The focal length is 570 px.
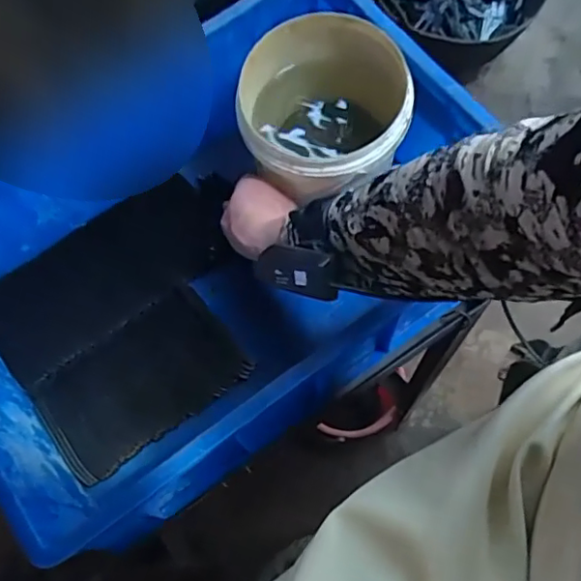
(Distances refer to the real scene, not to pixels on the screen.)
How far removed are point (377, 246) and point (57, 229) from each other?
0.41 m

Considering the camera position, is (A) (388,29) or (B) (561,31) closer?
(A) (388,29)

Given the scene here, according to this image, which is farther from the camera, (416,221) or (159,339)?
(159,339)

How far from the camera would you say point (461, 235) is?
31.3 centimetres

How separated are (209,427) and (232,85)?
364mm

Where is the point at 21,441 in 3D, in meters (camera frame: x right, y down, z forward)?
(-0.236, 0.133, 0.491)

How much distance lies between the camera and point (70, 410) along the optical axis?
1.895 feet

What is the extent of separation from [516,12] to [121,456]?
1.45 meters

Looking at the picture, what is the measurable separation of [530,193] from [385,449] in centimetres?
100.5

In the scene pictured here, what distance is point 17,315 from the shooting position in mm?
661

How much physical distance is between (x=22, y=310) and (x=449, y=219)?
527mm

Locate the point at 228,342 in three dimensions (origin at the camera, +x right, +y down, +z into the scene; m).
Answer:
(-0.065, 0.057, 0.602)

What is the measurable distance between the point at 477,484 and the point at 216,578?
2.842 ft

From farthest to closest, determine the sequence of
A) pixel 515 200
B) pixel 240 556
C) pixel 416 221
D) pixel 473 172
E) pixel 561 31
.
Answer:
pixel 561 31 → pixel 240 556 → pixel 416 221 → pixel 473 172 → pixel 515 200

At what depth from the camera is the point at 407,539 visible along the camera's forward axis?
0.33 meters

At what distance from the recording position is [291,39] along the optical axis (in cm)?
58.9

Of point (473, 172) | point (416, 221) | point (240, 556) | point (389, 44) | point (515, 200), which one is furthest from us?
point (240, 556)

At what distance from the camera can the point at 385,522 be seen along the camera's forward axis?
0.34m

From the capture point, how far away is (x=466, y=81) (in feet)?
5.11

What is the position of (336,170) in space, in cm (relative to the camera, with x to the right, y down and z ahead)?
(4.1, -10.4, 52.6)

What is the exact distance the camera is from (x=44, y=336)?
25.27 inches

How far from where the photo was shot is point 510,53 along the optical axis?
5.184 ft

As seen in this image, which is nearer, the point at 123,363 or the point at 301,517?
the point at 123,363
